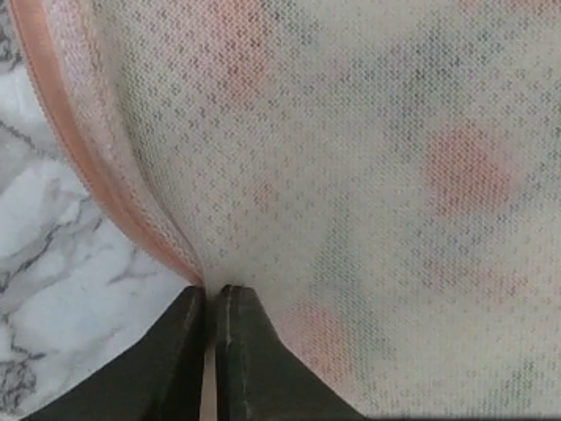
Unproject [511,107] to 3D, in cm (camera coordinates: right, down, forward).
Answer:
(4.5, -2.0, 13.6)

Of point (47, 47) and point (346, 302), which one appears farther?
point (346, 302)

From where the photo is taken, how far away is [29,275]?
0.493ft

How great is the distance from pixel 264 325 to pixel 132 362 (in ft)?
0.087

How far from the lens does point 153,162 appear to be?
5.43 inches

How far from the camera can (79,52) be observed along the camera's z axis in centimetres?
12.9

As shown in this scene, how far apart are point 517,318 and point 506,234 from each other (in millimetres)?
20

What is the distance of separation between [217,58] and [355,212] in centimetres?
4.2

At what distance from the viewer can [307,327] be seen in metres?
0.150

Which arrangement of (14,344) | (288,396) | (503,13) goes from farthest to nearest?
(14,344)
(503,13)
(288,396)

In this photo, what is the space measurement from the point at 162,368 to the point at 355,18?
76mm

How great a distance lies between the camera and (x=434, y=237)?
145 mm

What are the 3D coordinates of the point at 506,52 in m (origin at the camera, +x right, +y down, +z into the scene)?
(0.043, -0.030, 0.133)

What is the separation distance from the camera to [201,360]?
0.098 metres

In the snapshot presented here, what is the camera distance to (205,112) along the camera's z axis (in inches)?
5.32

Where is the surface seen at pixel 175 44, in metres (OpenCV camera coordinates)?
(-0.021, -0.032, 0.131)

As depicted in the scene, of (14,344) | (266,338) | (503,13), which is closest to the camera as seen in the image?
(266,338)

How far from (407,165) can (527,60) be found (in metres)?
0.030

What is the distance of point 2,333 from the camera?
0.509 feet

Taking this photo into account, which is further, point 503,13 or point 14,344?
point 14,344

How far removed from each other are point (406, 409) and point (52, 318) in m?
0.084

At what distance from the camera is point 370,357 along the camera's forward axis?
0.153 meters
